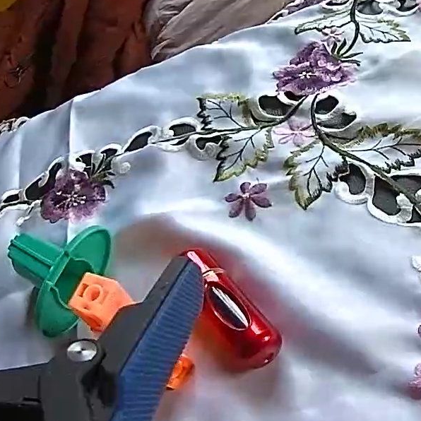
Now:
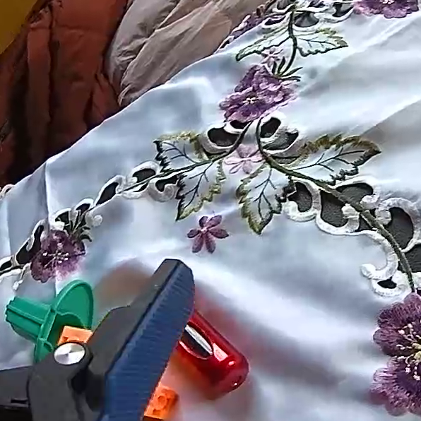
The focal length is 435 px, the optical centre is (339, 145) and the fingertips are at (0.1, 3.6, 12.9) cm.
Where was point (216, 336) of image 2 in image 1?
[250, 306]
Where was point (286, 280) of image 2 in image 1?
[330, 259]
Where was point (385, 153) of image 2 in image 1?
out of view
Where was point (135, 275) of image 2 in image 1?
[162, 231]
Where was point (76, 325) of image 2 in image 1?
[88, 273]
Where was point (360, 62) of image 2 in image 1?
out of view
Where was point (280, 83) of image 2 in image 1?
[339, 64]
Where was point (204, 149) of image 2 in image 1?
[252, 114]
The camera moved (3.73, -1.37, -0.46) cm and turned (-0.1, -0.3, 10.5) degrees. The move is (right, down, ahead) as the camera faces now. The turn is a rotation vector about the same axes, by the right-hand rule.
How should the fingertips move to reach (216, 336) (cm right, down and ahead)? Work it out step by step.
In image 1: (250, 306)
Lens distortion: too large to triangulate
Estimated depth ≈ 20.1 cm
Right of the camera ≈ -6.3 cm
Down from the camera ≈ 9.8 cm
Offset = (right, down, depth) − fingertips = (-6.3, 9.8, 20.1) − (0.1, 3.6, 12.9) = (-6.4, 6.2, 7.2) cm
Would closing now pinch that exact spot? no
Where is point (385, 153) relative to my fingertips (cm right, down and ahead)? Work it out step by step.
In image 1: out of view, so can't triangulate
Estimated depth ≈ 27.0 cm
Right of the camera = (x − centre x) × depth ÷ focal length = (385 − 339) × 27.0 ÷ 435 = 2.9 cm
Down from the camera = (y − centre y) × depth ÷ focal length = (153 − 145) × 27.0 ÷ 435 = 0.5 cm
Offset = (right, down, depth) − fingertips = (2.9, 0.5, 27.0) − (0.1, 3.6, 12.9) = (2.8, -3.1, 14.1) cm
Would closing now pinch that exact spot? no
